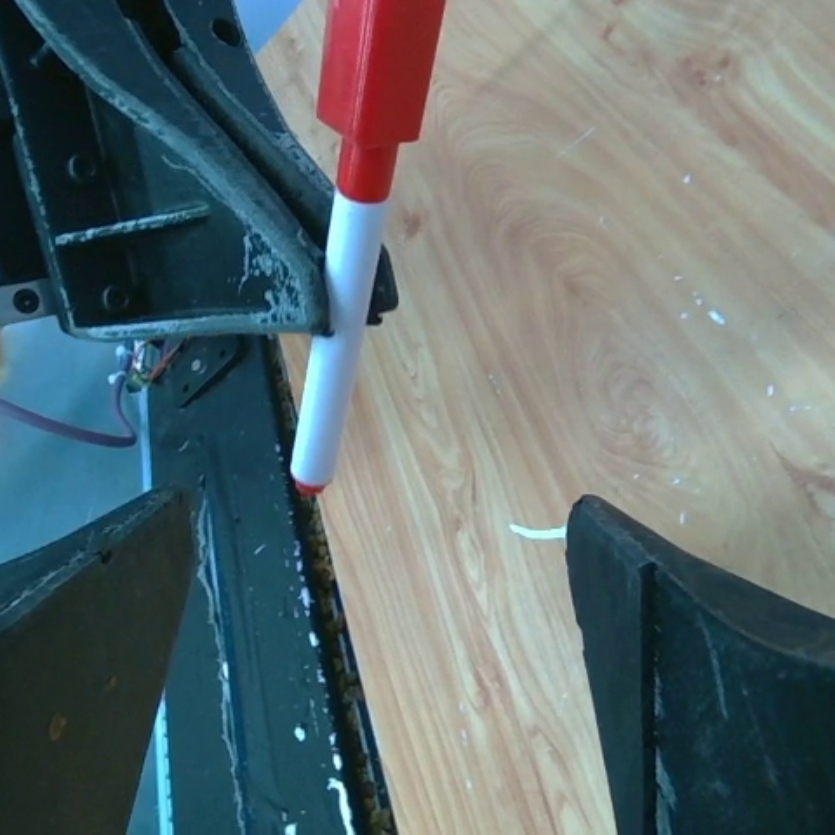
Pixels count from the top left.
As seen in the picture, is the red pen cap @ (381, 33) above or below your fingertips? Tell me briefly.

The red pen cap @ (381, 33) appears above the fingertips in the picture.

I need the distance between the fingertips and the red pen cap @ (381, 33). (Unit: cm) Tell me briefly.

About 8.4 centimetres.

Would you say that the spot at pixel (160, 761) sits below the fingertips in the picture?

Yes.

